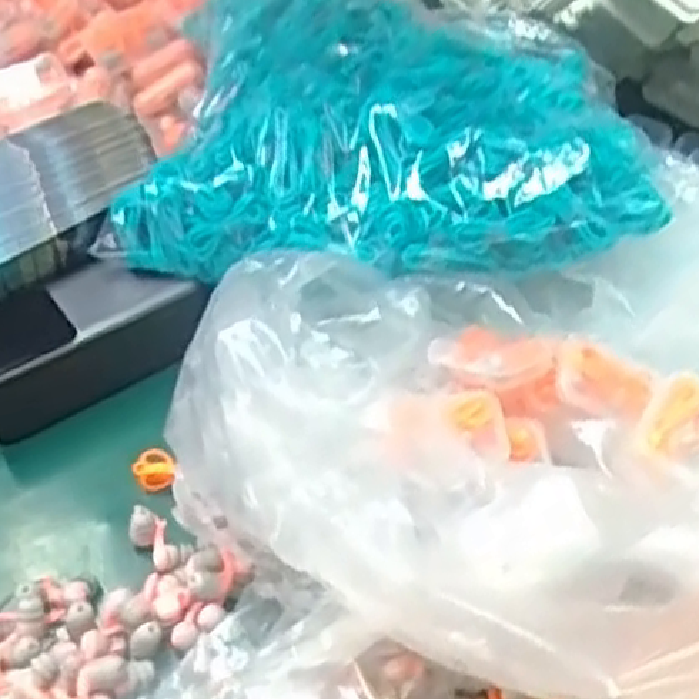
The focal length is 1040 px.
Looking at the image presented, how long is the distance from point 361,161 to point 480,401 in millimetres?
160

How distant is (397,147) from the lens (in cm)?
53.9

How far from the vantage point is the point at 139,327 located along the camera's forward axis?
1.800 ft

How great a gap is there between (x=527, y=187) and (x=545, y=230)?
0.025 metres

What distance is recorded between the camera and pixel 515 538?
0.369 m

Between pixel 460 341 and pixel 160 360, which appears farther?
pixel 160 360

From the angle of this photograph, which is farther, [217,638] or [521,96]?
[521,96]

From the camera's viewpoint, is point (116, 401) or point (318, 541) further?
point (116, 401)

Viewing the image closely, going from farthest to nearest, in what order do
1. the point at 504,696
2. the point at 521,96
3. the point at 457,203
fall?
1. the point at 521,96
2. the point at 457,203
3. the point at 504,696

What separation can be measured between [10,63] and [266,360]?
0.378 m

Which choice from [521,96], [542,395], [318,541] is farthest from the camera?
[521,96]

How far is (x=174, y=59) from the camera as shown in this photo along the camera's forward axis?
0.683 metres

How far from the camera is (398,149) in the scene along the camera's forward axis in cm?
53.9

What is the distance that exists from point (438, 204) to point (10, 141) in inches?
9.74

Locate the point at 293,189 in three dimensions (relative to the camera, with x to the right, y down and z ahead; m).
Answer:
(-0.029, -0.083, 0.540)

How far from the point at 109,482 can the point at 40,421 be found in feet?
0.174

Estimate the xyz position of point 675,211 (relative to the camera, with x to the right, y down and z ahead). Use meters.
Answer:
(0.162, -0.068, 0.512)

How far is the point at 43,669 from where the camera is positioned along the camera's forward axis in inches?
17.55

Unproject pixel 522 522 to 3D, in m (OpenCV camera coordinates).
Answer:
(0.062, 0.062, 0.370)

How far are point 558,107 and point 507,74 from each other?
41 millimetres

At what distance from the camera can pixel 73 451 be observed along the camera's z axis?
55.2cm

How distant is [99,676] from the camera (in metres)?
0.448

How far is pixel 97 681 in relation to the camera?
1.468ft
